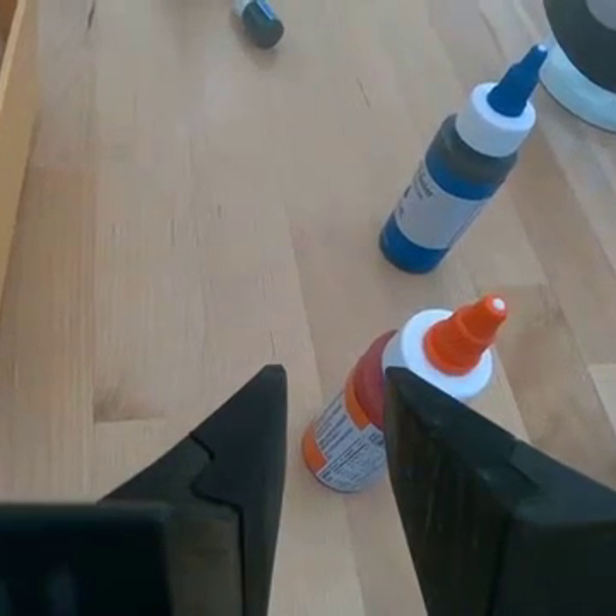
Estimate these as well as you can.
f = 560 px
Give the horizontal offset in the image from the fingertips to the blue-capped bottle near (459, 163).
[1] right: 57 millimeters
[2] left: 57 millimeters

1

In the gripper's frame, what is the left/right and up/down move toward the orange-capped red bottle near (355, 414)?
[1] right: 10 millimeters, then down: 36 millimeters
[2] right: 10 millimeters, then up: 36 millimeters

1

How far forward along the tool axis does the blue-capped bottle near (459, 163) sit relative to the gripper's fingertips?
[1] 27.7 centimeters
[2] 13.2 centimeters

2

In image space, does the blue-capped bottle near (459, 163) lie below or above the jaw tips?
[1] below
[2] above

2

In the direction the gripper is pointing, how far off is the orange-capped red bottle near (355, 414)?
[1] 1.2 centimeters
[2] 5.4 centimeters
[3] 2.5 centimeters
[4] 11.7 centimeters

2

